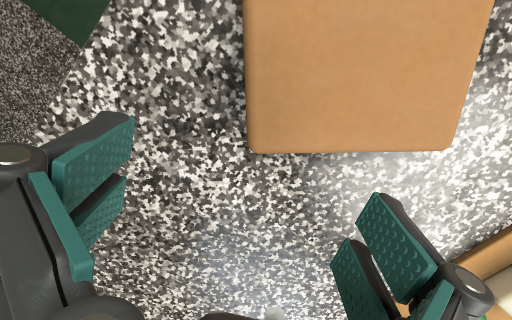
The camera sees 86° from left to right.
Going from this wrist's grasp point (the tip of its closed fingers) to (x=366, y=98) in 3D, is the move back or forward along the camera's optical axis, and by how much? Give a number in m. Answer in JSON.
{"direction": "forward", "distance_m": 0.037}

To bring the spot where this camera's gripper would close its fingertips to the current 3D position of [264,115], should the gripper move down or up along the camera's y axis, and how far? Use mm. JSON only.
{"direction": "up", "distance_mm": 48}

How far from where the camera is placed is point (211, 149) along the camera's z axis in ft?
0.714

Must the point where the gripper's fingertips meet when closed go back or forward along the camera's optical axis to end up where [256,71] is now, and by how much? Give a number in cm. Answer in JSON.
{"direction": "forward", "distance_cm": 3.1}

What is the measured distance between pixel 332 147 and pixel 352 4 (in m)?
0.084

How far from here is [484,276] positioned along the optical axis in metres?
0.260

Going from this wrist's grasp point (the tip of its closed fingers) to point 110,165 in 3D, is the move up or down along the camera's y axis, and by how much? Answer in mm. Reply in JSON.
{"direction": "up", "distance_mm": 18}

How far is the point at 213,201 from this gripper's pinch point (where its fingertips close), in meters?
0.109

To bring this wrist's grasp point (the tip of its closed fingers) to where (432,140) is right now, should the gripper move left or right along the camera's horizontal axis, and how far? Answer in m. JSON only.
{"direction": "right", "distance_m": 0.122}

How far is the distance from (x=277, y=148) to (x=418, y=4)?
0.112 m

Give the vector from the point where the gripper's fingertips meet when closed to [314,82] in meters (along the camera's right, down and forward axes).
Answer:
(0.041, -0.067, 0.033)

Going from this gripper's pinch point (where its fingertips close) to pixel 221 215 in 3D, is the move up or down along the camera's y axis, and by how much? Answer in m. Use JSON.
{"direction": "down", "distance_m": 0.029}

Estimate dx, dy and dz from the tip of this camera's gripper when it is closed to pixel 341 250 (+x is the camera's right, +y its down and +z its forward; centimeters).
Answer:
(5.0, 2.7, 0.9)

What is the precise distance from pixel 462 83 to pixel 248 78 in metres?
0.129

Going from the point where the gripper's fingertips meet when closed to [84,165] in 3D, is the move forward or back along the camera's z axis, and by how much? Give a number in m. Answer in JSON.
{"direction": "back", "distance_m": 0.048}

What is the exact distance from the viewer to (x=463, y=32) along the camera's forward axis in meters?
0.155

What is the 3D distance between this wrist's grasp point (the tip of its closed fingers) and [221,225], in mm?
124

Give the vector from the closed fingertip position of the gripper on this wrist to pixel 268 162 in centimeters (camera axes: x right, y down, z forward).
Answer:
(1.5, -1.8, 8.7)

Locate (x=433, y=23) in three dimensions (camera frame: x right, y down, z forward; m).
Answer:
(0.098, -0.076, 0.153)

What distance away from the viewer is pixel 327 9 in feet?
0.495
